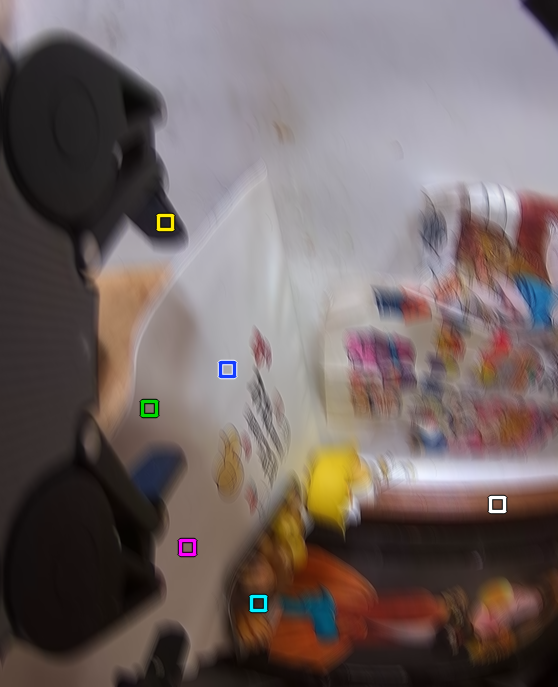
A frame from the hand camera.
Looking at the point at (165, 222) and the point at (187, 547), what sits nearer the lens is the point at (165, 222).
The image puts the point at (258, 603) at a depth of 389 mm.
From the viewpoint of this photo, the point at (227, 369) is 276 mm away.
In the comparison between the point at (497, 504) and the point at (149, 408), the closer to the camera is the point at (149, 408).
